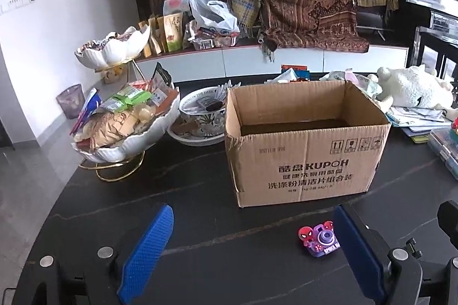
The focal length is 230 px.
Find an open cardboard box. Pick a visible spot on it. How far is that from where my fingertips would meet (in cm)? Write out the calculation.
Where the fingertips would meet: pixel (251, 203), depth ≈ 13.1 cm
Open cardboard box: pixel (308, 141), depth ≈ 29.1 cm
Ahead = object depth - fingertip depth = 29.1 - 13.1 = 16.0 cm
Right of the fingertips ≈ 7.3 cm
Down from the fingertips ≈ -3.7 cm
Distance = √(ahead² + right² + down²) = √(16.0² + 7.3² + (-3.7)²) = 18.0 cm
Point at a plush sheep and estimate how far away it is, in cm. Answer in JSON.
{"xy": [412, 89], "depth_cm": 48.9}
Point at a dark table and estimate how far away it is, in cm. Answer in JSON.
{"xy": [252, 295], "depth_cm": 26.1}
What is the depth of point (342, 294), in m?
0.244
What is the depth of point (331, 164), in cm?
32.0
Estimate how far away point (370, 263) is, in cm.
6.8
